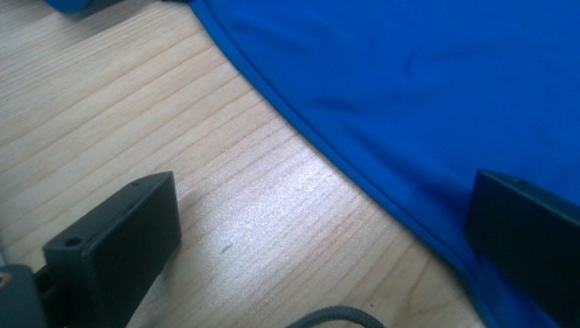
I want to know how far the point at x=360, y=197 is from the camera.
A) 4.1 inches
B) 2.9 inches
A
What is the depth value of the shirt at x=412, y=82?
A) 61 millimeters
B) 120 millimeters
B
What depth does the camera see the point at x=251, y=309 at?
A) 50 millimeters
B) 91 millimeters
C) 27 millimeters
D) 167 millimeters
B
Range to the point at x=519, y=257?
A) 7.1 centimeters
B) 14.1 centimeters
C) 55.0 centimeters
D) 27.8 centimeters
A
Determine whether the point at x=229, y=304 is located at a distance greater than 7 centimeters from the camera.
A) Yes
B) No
A
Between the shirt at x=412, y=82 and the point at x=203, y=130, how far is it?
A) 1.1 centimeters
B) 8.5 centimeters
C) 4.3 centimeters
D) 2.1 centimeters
B
